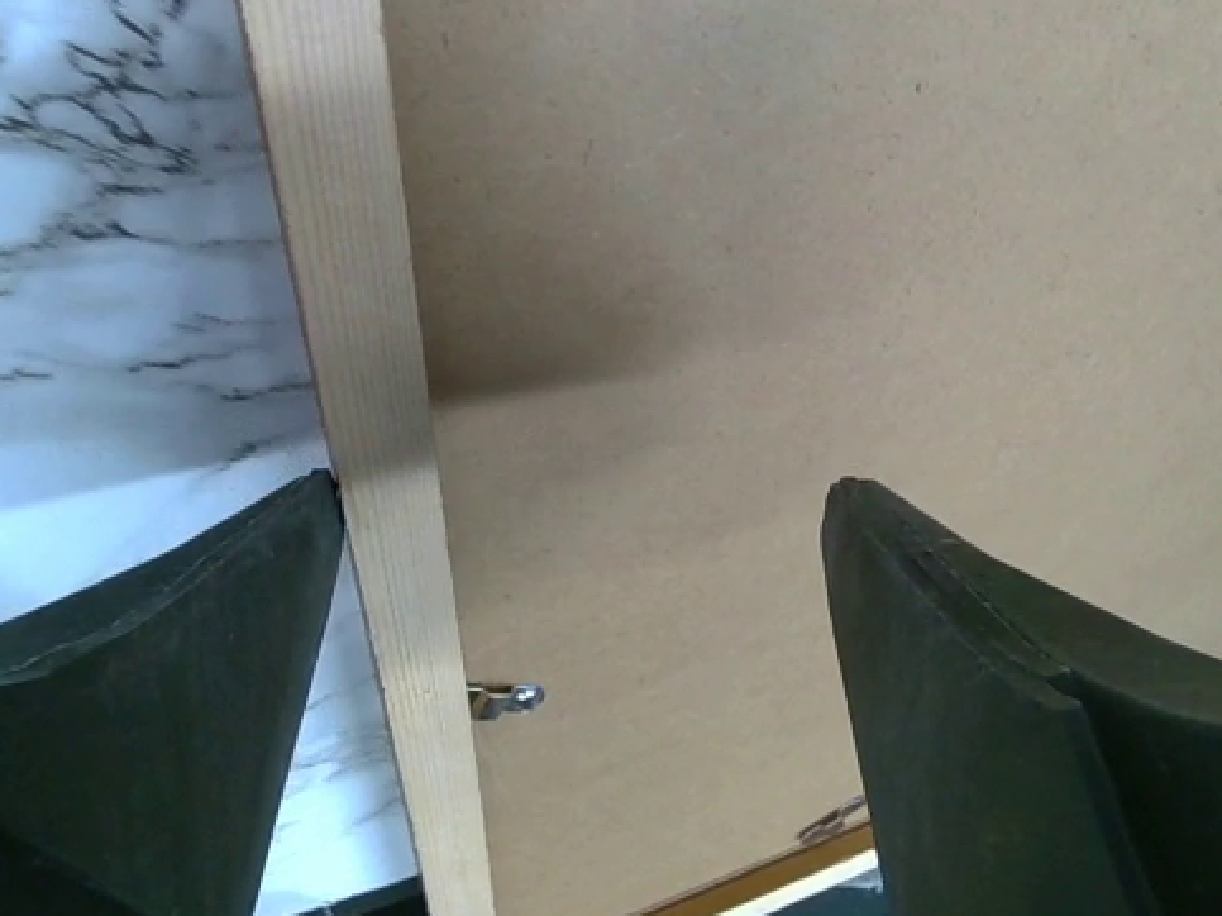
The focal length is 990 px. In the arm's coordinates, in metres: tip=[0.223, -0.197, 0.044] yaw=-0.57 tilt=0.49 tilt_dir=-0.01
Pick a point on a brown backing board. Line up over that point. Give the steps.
Brown backing board: pixel (937, 127)
Spot straight below the gripper: (526, 400)
Offset right in the picture ≈ 0.077 m
Offset up in the picture ≈ 0.037 m
Picture right, in the arm's axes = (cos(yaw), sin(yaw)) = (cos(-0.57), sin(-0.57)) = (0.842, -0.540)
Picture up, in the arm's axes = (-sin(yaw), cos(yaw)) = (0.540, 0.842)
Move = offset right * picture right + offset up * picture up = 0.077 * (0.842, -0.540) + 0.037 * (0.540, 0.842) = (0.085, -0.010) m
New position = tip + move = (0.223, -0.197) + (0.085, -0.010) = (0.308, -0.207) m
Distance to move = sqrt(0.085^2 + (-0.010)^2) = 0.086 m
Lined up before the move (within 0.02 m)? 0.086 >= 0.02, so no
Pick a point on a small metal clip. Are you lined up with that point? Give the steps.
Small metal clip: pixel (487, 697)
Spot straight below the gripper: (526, 400)
Offset right in the picture ≈ -0.014 m
Offset up in the picture ≈ -0.075 m
Picture right, in the arm's axes = (cos(yaw), sin(yaw)) = (cos(-0.57), sin(-0.57)) = (0.842, -0.540)
Picture up, in the arm's axes = (-sin(yaw), cos(yaw)) = (0.540, 0.842)
Move = offset right * picture right + offset up * picture up = -0.014 * (0.842, -0.540) + (-0.075) * (0.540, 0.842) = (-0.052, -0.056) m
New position = tip + move = (0.223, -0.197) + (-0.052, -0.056) = (0.171, -0.253) m
Distance to move = sqrt((-0.052)^2 + (-0.056)^2) = 0.076 m
Lined up (within 0.02 m)? 0.076 >= 0.02, so no
